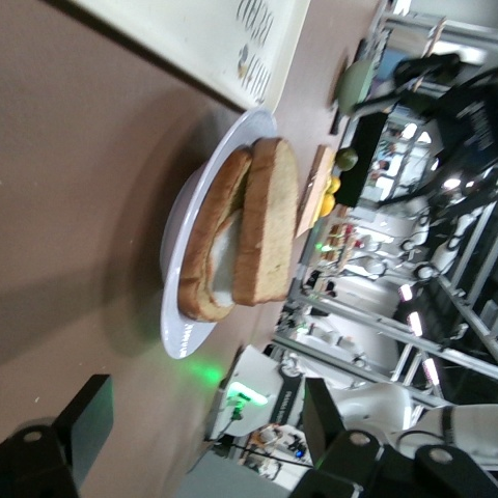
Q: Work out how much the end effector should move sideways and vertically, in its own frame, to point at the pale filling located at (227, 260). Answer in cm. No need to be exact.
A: right: 1 centimetre, then up: 4 centimetres
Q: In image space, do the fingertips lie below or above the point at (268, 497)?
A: above
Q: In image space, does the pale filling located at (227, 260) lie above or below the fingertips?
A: above
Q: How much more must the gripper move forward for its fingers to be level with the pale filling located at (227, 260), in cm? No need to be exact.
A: 18 centimetres
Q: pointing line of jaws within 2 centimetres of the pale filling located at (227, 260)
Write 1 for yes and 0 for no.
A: 0
